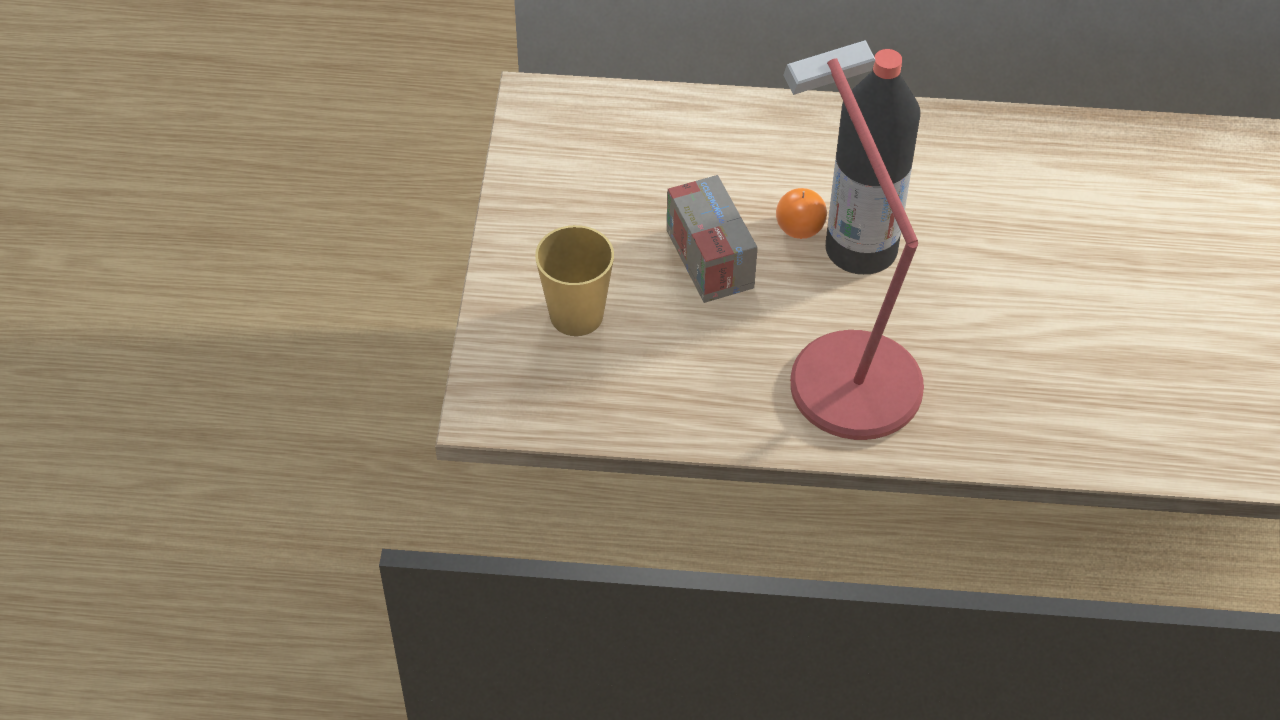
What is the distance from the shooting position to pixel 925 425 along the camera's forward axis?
7.365ft

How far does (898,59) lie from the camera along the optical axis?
2.160 metres

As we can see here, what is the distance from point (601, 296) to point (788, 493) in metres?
0.976

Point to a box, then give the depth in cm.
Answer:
[711,238], 231.3 cm

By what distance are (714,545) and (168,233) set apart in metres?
1.139

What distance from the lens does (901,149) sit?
87.33 inches

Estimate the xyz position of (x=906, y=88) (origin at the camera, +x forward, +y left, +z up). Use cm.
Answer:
(219.1, -29.3, 29.8)

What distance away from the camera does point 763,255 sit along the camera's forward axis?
2.398m

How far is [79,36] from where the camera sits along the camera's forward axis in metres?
3.793

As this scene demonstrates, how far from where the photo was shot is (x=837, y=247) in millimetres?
2364

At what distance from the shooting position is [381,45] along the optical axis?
3.783 metres

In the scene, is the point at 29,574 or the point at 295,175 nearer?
the point at 29,574

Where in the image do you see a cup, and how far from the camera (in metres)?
(575, 265), 2.320 metres

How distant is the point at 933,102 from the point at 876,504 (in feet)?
2.676

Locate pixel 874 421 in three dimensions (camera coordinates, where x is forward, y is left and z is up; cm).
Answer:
(222.6, -26.2, -6.9)

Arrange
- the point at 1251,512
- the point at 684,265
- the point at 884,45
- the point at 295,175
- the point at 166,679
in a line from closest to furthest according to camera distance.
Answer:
1. the point at 1251,512
2. the point at 684,265
3. the point at 884,45
4. the point at 166,679
5. the point at 295,175

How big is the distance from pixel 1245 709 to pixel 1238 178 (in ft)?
2.406

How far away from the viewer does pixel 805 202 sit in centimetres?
237.5

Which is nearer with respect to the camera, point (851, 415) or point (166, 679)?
point (851, 415)
